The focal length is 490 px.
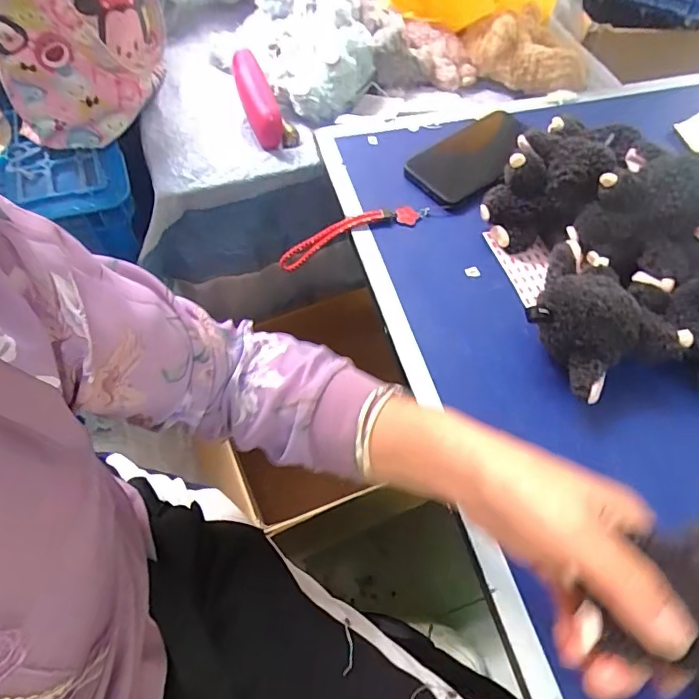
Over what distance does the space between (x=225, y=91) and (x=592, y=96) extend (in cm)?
46.6

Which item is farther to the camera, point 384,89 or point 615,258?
point 384,89

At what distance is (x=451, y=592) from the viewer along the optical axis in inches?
31.35

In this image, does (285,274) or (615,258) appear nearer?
(615,258)

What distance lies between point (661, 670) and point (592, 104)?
0.630m

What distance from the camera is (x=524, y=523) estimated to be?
257 mm

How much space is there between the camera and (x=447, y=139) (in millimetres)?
587

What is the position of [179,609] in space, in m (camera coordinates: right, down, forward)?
(-0.130, 0.198, 0.374)

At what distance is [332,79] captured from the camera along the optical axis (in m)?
0.580

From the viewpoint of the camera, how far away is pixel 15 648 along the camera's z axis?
0.228m

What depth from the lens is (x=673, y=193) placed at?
409 mm

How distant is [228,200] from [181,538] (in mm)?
371

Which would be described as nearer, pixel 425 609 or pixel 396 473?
pixel 396 473

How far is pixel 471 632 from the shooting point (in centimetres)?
77.1

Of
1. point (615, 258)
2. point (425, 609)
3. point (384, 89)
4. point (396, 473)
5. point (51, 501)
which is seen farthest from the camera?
point (425, 609)

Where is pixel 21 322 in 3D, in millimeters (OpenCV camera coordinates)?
(-141, -11, 211)

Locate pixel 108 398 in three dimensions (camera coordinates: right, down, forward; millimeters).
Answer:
(-135, 27, 274)

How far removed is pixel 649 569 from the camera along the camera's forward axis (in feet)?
0.722

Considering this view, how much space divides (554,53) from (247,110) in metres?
0.388

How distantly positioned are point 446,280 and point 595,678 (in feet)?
1.096

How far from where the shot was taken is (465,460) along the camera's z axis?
281 mm

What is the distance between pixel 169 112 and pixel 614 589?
64.1 centimetres

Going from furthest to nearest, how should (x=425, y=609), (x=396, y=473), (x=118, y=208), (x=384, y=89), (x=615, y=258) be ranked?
(x=425, y=609), (x=384, y=89), (x=118, y=208), (x=615, y=258), (x=396, y=473)
